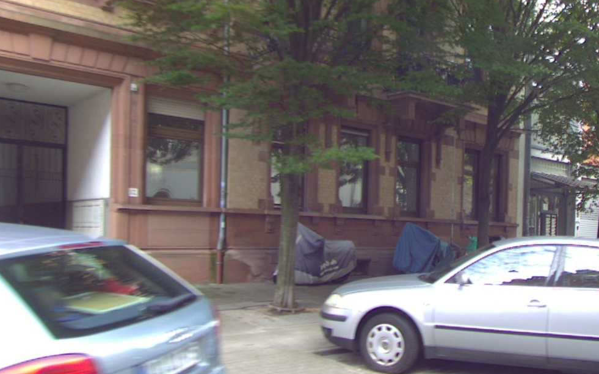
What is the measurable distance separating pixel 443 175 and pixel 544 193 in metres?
6.00

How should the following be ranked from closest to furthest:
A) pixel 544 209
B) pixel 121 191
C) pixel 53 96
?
pixel 121 191 → pixel 53 96 → pixel 544 209

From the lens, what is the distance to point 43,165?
15.7 meters

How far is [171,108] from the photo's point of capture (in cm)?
1261

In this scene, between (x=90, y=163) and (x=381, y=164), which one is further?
(x=381, y=164)

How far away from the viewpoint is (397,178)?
1577 cm

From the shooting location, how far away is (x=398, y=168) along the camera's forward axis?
51.9 ft

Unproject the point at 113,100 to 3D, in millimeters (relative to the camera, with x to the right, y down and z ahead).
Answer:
(-3450, -1534, 11806)

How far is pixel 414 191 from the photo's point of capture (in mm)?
16951

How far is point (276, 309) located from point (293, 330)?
4.88 ft

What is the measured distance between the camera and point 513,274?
7069mm

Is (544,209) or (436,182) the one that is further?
(544,209)

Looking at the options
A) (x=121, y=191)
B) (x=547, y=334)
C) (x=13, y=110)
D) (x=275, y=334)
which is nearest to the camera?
(x=547, y=334)

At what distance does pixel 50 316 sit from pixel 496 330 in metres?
4.31

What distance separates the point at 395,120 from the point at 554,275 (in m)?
10.3

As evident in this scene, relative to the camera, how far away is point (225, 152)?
12.8 m

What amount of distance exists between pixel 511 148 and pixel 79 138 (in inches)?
501

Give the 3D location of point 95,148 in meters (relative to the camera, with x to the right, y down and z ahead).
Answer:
(-4.10, -0.72, 12.71)

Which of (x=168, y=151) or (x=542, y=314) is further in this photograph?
(x=168, y=151)

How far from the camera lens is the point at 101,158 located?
40.8 feet

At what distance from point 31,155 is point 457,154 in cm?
1169

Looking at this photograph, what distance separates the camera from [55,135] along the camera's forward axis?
15.0 metres

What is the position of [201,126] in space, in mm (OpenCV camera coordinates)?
(-2011, -1195, 12976)
